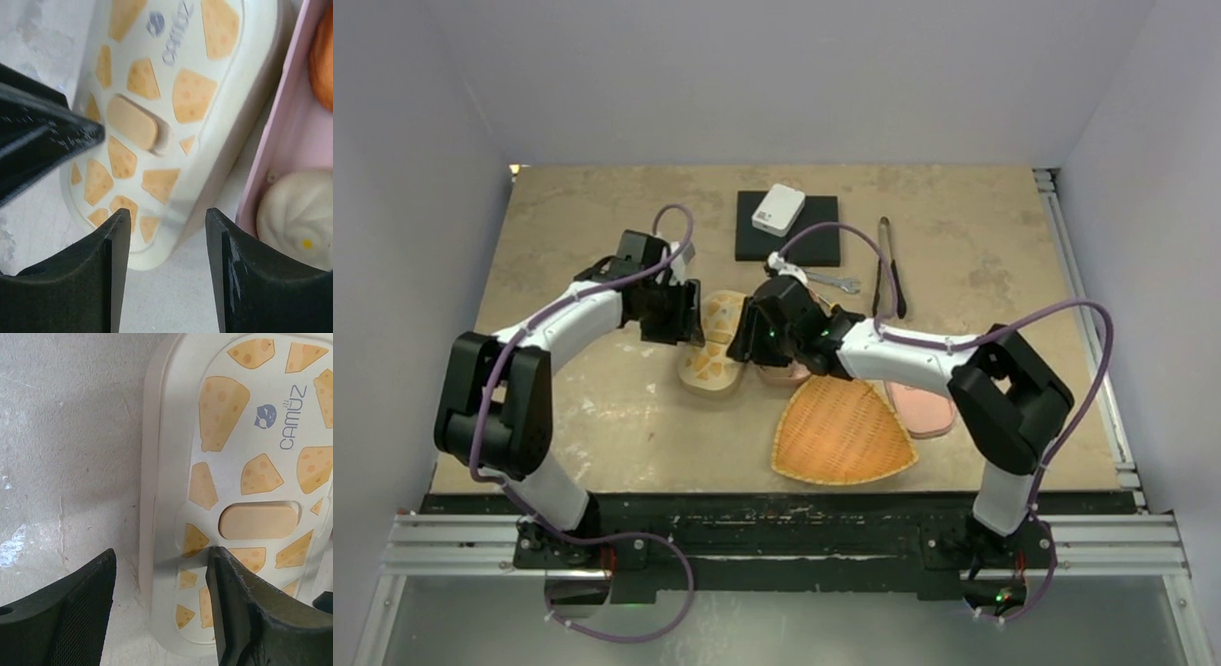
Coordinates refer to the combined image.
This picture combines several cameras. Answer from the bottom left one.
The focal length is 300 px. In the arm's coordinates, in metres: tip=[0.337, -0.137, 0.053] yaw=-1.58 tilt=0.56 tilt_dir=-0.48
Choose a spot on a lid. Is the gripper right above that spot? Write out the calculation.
Lid: pixel (258, 437)
Going straight down, the gripper lands at: (166, 550)
Error right in the picture ≈ 0.039 m
Error up in the picture ≈ 0.056 m
Picture right, in the arm's axes = (cos(yaw), sin(yaw)) = (cos(-1.58), sin(-1.58)) = (-0.009, -1.000)
Picture up, in the arm's axes = (-sin(yaw), cos(yaw)) = (1.000, -0.009)
Move = error right × picture right + error up × picture up = 0.039 × (-0.009, -1.000) + 0.056 × (1.000, -0.009) = (0.056, -0.040) m
New position = tip + move = (0.337, -0.137) + (0.056, -0.040) = (0.393, -0.177) m
Length of the move = √(0.056² + (-0.040)²) = 0.069 m
Lined up (within 0.02 m)? 0.069 ≥ 0.02, so no
